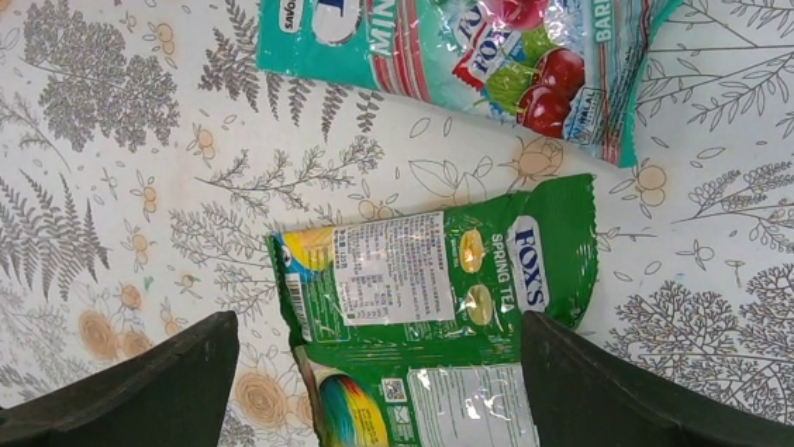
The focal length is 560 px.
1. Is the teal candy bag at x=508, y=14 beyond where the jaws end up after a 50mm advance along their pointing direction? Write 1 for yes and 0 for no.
1
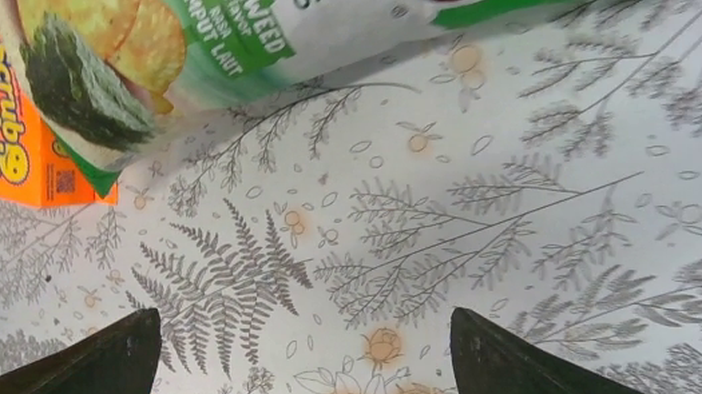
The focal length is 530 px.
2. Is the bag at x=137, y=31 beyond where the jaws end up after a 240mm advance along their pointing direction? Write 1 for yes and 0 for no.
0
